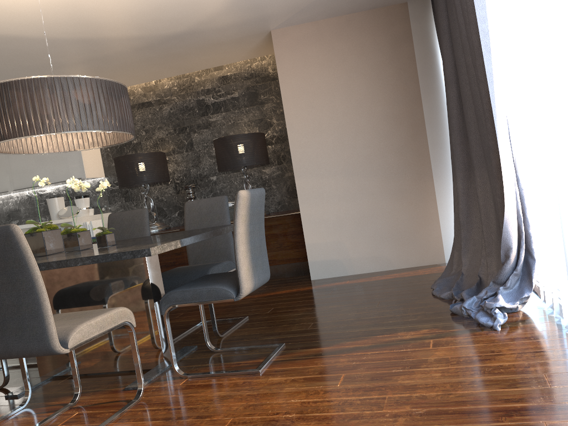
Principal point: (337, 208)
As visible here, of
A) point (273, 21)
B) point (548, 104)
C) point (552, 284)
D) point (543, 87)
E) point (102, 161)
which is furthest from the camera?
point (102, 161)

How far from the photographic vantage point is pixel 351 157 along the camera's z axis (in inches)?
188

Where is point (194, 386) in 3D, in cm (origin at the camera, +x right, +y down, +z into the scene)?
(-74, 92, 252)

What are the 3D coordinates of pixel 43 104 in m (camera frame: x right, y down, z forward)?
(-1.54, -0.55, 2.56)

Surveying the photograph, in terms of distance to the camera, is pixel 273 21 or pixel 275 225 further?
pixel 275 225

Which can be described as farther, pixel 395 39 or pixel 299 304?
pixel 395 39

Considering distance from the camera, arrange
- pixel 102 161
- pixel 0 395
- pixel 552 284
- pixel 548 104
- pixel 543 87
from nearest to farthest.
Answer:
pixel 548 104 → pixel 543 87 → pixel 552 284 → pixel 0 395 → pixel 102 161

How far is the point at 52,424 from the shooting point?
233 cm

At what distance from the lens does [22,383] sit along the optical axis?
3.02 m

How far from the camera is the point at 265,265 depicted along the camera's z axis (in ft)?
9.33

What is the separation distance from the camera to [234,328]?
3524 millimetres

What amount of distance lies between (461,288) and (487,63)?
63.0 inches

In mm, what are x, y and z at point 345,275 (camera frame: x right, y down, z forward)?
(75, 674, 4851)

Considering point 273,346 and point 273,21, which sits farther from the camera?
point 273,21

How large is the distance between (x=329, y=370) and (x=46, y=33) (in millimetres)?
3594

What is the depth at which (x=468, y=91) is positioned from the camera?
3411mm

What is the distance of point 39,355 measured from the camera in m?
2.03

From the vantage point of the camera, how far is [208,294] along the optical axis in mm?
2581

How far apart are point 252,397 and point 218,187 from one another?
413cm

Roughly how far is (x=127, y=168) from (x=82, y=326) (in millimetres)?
3873

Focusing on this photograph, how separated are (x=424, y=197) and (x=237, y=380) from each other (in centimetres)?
275

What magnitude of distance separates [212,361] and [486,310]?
1625mm

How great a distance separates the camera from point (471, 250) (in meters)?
3.62
